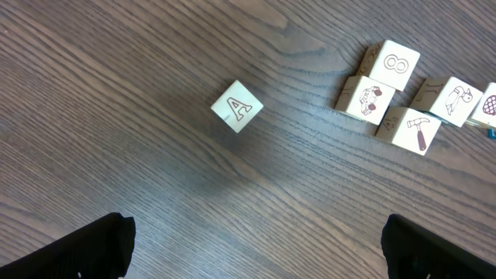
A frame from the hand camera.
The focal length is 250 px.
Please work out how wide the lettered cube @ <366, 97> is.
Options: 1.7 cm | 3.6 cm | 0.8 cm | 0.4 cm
3.6 cm
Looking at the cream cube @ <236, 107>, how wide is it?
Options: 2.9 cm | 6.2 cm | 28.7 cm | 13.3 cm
2.9 cm
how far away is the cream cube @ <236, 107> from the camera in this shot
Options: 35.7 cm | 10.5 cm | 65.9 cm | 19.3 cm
19.3 cm
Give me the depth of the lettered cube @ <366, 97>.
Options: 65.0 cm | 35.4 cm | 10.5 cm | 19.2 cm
19.2 cm
